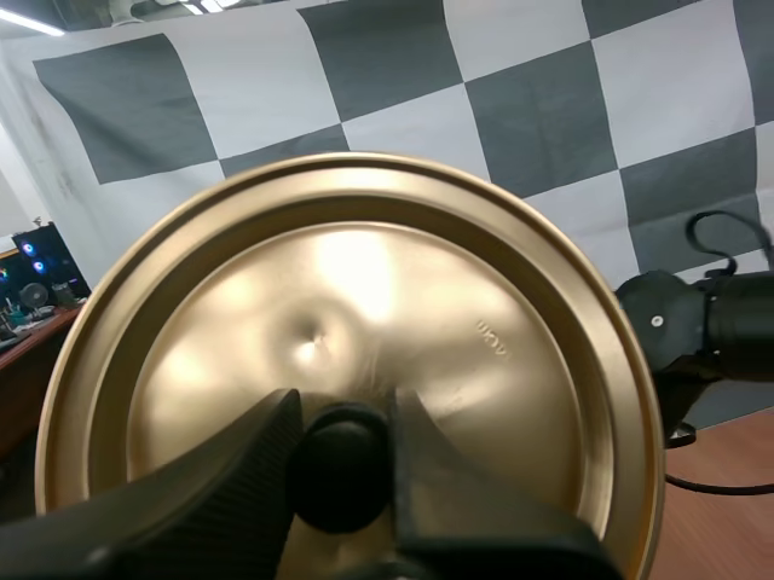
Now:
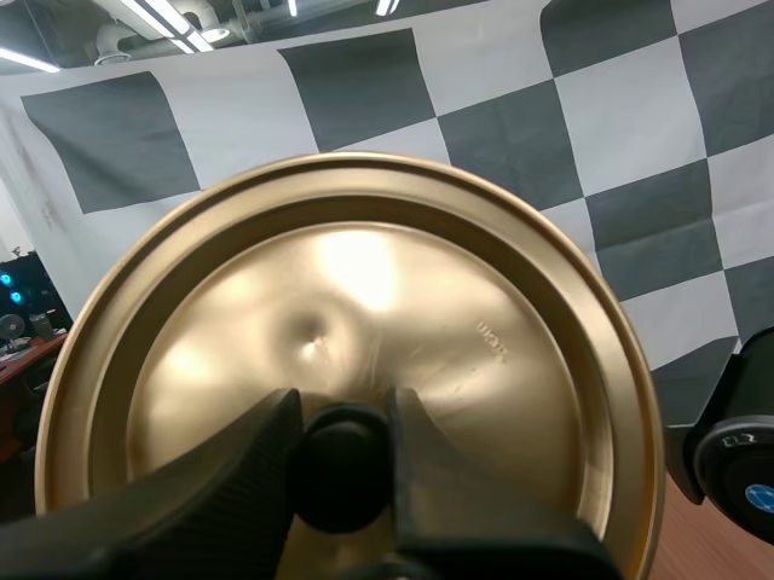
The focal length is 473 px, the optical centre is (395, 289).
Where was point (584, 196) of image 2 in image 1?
[619, 168]
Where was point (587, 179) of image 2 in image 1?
[622, 150]
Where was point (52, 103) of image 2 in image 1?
[65, 68]
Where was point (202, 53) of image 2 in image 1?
[214, 14]
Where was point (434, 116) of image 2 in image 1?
[462, 82]
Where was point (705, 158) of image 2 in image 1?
[753, 127]
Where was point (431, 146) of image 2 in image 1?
[457, 114]
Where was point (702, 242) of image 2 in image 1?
[743, 218]
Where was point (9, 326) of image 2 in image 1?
[33, 295]
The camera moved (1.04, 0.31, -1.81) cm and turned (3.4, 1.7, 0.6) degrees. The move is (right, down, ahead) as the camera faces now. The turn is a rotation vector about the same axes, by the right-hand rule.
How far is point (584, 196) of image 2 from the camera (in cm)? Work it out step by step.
In image 1: (619, 168)
Lens distortion: small
Without the rotation = (619, 168) rotated by (-3.4, -1.7, -0.6) degrees = (598, 197)
Parallax in x = 598 - 584 = 14 px
Pixels from centre = 598 - 395 = 203 px
Depth = (focal length * move right - pixels from centre * move ahead) / parallax = (473 * 1.04 - 203 * (-1.81)) / 14 = (491.92 - (-367.43)) / 14 = 859.35 / 14 = 61.4 cm
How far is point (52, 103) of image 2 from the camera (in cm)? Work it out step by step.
In image 1: (65, 68)
Lens distortion: small
Without the rotation = (65, 68) rotated by (-3.4, -1.7, -0.6) degrees = (50, 101)
Parallax in x = 50 - 52 = -2 px, too small to triangulate
Estimated depth: about 55.0 cm
